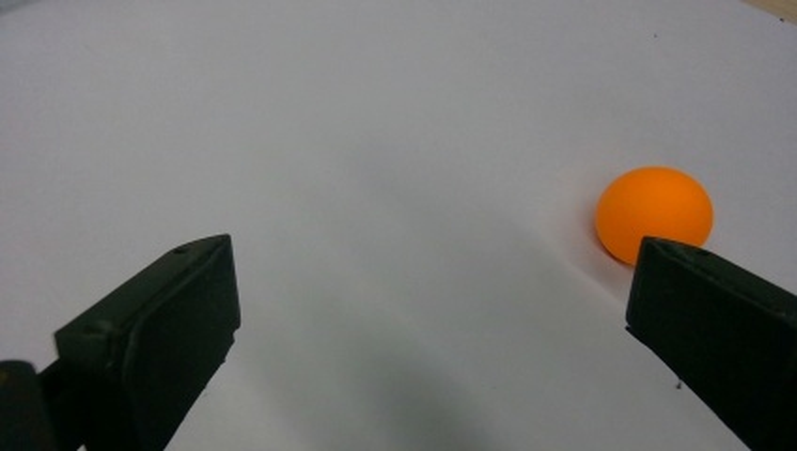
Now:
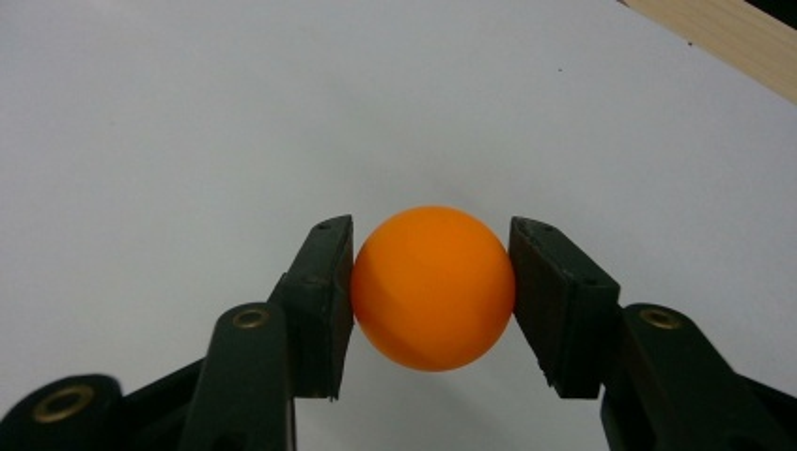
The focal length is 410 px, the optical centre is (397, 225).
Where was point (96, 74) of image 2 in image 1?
[250, 17]
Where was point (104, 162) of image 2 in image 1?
[254, 79]
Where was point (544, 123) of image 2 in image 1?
[643, 76]
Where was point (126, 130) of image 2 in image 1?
[274, 58]
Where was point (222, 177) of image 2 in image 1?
[355, 97]
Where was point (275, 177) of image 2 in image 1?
[401, 100]
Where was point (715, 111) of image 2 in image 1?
out of view
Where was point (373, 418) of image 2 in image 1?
[496, 301]
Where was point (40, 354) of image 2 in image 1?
[195, 218]
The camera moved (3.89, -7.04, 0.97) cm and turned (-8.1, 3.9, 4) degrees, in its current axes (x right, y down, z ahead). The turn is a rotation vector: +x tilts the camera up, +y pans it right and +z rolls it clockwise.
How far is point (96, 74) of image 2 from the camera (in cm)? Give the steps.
In image 1: (250, 17)
Lens distortion: small
With the camera's turn undone = (250, 17) rotated by (8.1, -3.9, -4) degrees = (185, -56)
Parallax in y = -56 - 74 = -130 px
Pixels from centre = -56 - 225 = -281 px
Depth = (focal length * move down - pixels from centre * move ahead) / parallax = (410 * (-7.04) - (-281) * 0.97) / (-130) = (-2886.4 - (-272.57)) / (-130) = -2613.83 / (-130) = 20.1 cm
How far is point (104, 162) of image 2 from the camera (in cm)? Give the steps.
In image 1: (254, 79)
Lens distortion: small
With the camera's turn undone = (254, 79) rotated by (8.1, -3.9, -4) degrees = (199, 17)
Parallax in y = 17 - 162 = -145 px
Pixels from centre = 17 - 225 = -208 px
Depth = (focal length * move down - pixels from centre * move ahead) / parallax = (410 * (-7.04) - (-208) * 0.97) / (-145) = (-2886.4 - (-201.76)) / (-145) = -2684.64 / (-145) = 18.5 cm
